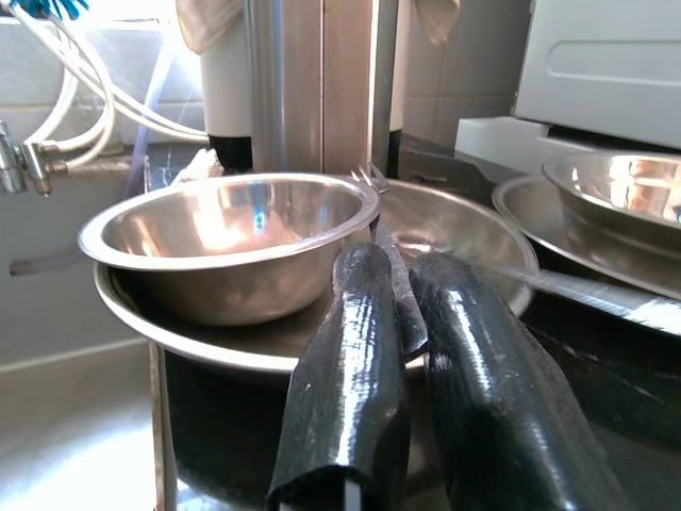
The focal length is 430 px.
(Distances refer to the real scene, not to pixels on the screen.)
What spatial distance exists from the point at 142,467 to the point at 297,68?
1.213 ft

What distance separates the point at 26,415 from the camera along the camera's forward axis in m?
0.43

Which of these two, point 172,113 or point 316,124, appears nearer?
point 316,124

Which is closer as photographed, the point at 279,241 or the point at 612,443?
the point at 612,443

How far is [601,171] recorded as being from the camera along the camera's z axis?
0.821ft

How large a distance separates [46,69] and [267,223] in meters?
0.38

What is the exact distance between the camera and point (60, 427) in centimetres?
42.3

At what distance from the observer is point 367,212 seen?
0.18 meters

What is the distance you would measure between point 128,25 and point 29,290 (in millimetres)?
301

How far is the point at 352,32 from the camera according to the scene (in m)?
0.29

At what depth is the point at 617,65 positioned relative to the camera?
15.15 inches

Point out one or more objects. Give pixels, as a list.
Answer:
- fork (368, 182)

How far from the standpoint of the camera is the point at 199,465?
12.5cm

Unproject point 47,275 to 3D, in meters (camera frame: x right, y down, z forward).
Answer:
(-0.319, 0.024, 0.457)

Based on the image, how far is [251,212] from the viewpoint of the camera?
221mm

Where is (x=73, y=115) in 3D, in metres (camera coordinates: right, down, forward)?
(-0.276, -0.143, 0.434)

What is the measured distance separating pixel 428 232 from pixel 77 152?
0.955 ft

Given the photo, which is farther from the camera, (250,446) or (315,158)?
(315,158)
